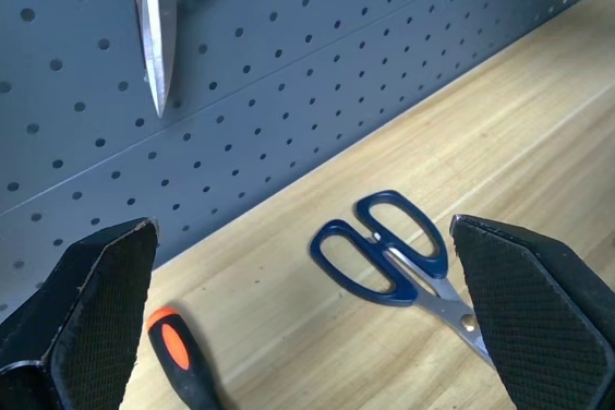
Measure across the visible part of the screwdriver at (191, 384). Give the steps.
Physical size ≈ 2.2 cm
Opposite edges: (176, 392), (213, 374)
Size in pixels = √((213 − 176)² + (392 − 374)²) = 41 px
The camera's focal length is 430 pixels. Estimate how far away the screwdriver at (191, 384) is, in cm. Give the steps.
Distance from the camera = focal length × physical size / size in pixels = 430 × 2.2 / 41 = 23.1 cm
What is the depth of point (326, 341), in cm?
26.3
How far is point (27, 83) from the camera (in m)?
0.20
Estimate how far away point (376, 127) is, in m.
0.39
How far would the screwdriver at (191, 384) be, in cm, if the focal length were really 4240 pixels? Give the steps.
Distance from the camera = focal length × physical size / size in pixels = 4240 × 2.2 / 41 = 227.5 cm
